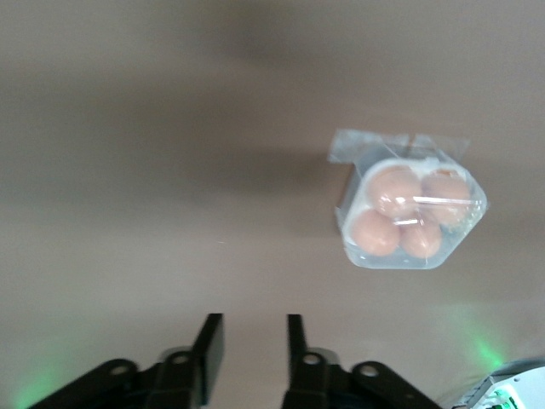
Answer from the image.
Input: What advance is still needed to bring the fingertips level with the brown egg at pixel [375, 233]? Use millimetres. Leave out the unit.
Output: 128
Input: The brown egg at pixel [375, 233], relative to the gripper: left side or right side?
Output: right
